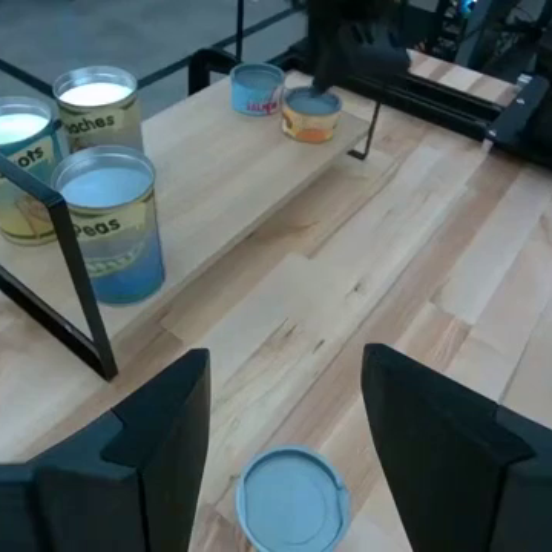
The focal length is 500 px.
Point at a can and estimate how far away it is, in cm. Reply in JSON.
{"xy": [290, 499], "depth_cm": 28.6}
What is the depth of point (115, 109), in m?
0.403
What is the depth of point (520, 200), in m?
0.564
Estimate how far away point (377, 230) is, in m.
0.521
